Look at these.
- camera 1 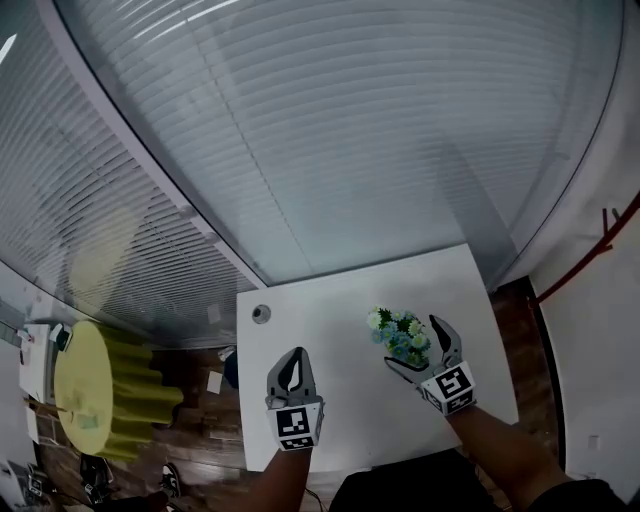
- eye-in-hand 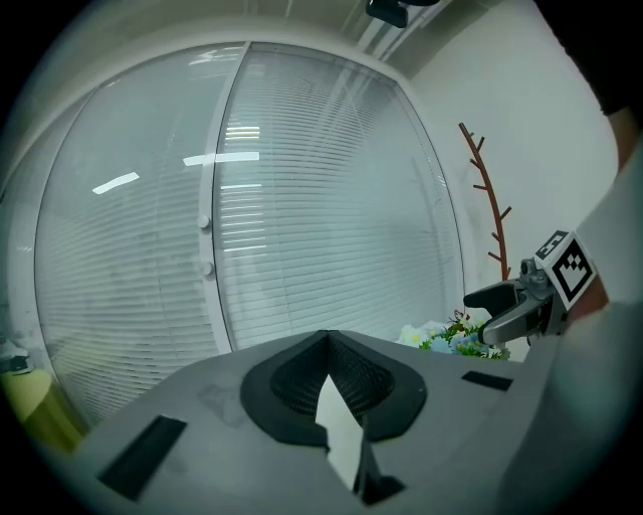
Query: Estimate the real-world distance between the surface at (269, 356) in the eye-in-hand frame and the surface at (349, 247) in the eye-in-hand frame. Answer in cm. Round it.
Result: 37
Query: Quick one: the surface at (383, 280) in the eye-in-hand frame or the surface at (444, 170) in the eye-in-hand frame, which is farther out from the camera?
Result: surface at (444, 170) in the eye-in-hand frame
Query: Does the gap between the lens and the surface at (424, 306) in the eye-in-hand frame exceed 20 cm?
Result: yes
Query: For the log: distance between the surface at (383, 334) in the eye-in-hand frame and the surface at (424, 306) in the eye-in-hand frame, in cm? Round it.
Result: 22
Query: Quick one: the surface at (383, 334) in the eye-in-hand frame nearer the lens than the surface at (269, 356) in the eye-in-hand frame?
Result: no
